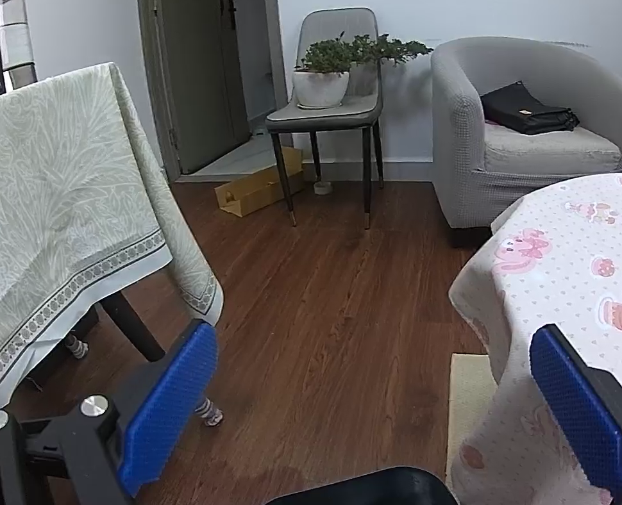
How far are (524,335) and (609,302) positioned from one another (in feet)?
0.261

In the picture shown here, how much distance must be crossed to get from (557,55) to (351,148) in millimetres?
1032

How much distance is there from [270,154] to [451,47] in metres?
1.462

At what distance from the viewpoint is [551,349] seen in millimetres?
87

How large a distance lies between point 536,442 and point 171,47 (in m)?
2.458

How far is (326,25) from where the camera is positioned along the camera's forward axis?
1.481 m

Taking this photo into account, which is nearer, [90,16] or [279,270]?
[279,270]

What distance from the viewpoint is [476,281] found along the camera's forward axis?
0.320m

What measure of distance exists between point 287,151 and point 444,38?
0.890 m

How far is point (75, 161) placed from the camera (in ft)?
1.334

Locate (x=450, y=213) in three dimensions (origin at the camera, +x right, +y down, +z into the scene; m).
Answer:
(0.432, -0.120, 1.170)

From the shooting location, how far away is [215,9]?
7.440ft

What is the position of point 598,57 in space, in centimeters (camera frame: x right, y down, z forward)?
(121.5, -82.4, 120.3)

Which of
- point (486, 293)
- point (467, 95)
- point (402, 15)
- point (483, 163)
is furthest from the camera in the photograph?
point (402, 15)

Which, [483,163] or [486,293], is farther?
[483,163]

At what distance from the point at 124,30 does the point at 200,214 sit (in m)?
1.116

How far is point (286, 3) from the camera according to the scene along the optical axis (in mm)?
1541

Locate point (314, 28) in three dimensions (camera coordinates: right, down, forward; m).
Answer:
(-0.011, -0.956, 1.504)

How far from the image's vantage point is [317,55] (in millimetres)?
1256

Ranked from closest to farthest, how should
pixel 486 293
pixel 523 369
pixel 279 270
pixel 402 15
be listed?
pixel 523 369 < pixel 486 293 < pixel 279 270 < pixel 402 15

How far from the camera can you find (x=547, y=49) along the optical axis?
3.942ft

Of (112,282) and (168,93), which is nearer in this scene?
(112,282)

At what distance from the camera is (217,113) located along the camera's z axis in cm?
254.6
